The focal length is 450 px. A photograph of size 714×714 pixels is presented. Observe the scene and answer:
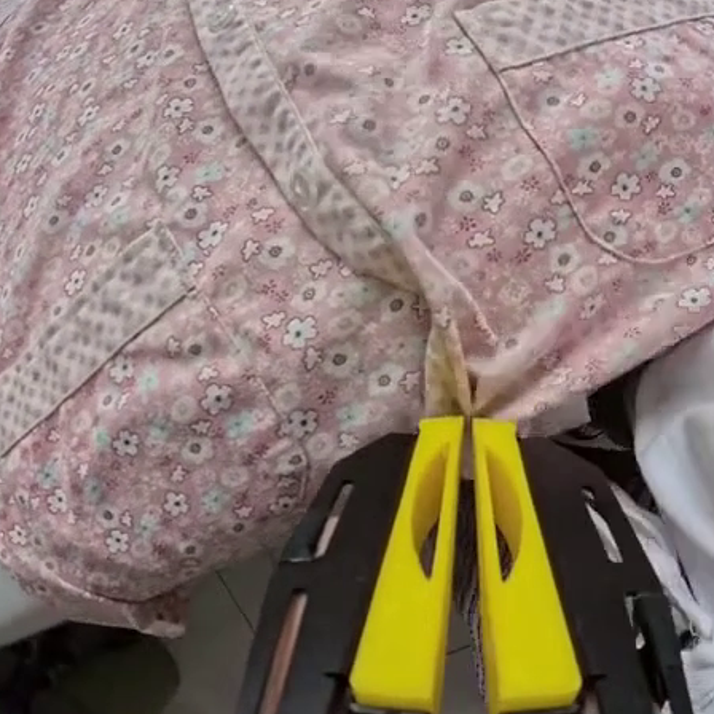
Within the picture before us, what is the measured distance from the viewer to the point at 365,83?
16.7 centimetres

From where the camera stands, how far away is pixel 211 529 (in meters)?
0.190

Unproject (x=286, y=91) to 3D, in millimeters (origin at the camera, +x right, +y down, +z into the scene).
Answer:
(-34, -109, 173)

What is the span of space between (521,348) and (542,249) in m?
0.037

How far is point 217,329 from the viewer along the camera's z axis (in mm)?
175

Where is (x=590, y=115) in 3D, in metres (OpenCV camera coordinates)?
(0.084, -0.098, 0.148)

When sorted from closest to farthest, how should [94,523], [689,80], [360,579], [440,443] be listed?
[360,579] < [440,443] < [689,80] < [94,523]

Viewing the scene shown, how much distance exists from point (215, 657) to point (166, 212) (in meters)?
1.133

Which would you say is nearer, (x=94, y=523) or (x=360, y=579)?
(x=360, y=579)

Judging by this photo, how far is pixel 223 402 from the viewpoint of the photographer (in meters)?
0.174

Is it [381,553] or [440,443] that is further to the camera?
[440,443]

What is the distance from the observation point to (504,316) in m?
0.155

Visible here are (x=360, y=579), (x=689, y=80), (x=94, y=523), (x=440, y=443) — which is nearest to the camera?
(x=360, y=579)

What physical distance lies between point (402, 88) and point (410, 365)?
0.110 metres

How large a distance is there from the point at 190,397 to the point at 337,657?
13.3 centimetres

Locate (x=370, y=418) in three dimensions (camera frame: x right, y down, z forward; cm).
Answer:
(0.5, 2.3, 17.5)

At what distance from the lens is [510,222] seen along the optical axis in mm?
153

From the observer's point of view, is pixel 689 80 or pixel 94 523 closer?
pixel 689 80

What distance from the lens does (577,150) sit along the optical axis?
0.487 feet

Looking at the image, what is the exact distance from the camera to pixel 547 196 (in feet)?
0.494

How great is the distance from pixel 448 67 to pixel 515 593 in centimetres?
18.4

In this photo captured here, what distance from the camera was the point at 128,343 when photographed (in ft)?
0.598

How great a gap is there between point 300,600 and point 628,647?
5.7cm
